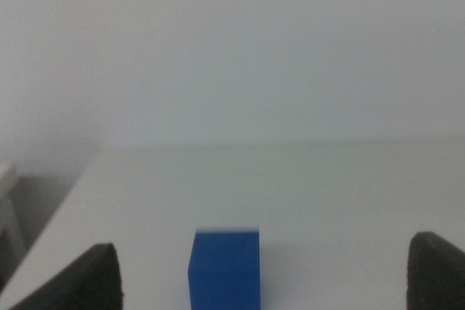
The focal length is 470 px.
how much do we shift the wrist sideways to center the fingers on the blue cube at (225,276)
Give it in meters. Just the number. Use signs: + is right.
-0.022
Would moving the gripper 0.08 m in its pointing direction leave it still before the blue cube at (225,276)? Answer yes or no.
Yes
